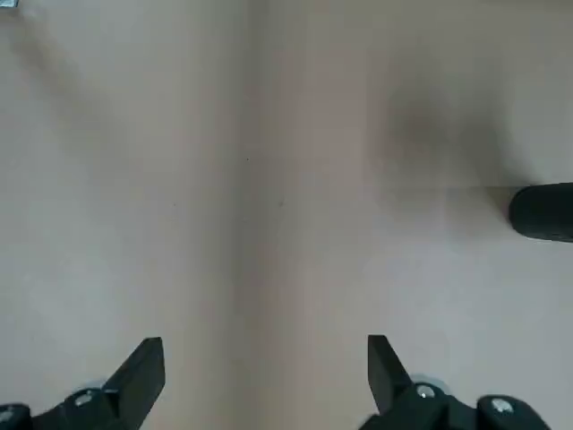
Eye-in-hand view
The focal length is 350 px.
Seen from the camera, the point at x=527, y=333 lies at a depth of 627 mm.
The distance from the camera to the point at x=258, y=342 comes out to 632 mm.
The camera is separated from the point at x=433, y=138 by 618 mm.
The scene depth at the point at x=439, y=214 is 622 mm.
The distance from the camera to the point at x=448, y=199 is 621 mm.
Seen from the camera, the point at x=141, y=230 lies at a depth of 628 mm.
Relative to the camera, the point at x=496, y=226 sits at a depth of 622 mm.
